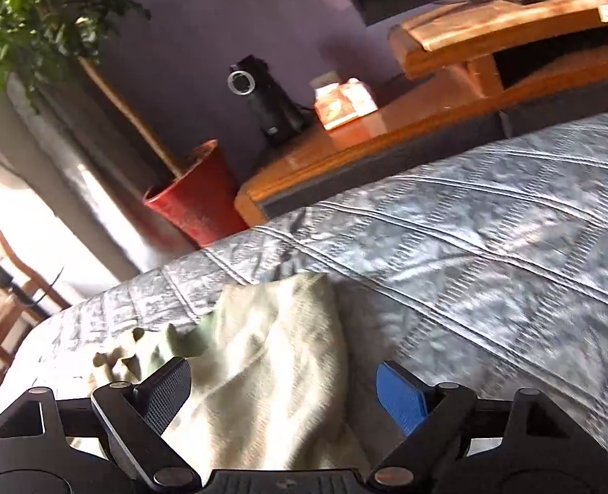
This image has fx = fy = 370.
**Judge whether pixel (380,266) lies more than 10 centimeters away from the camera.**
Yes.

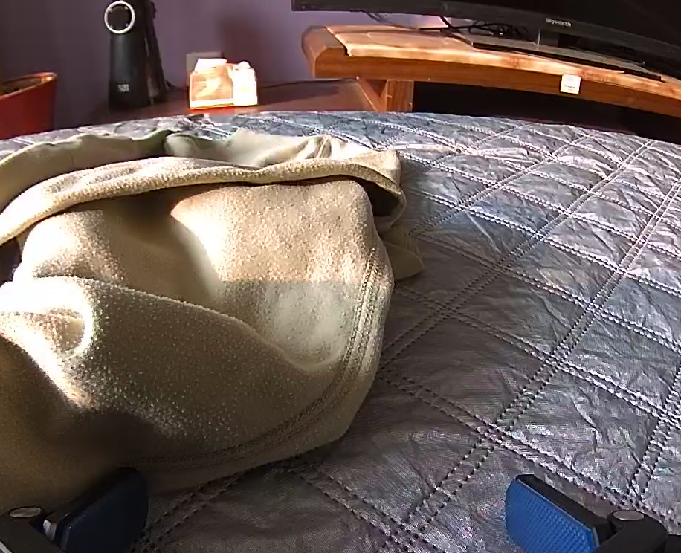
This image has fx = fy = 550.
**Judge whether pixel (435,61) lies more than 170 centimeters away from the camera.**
No.

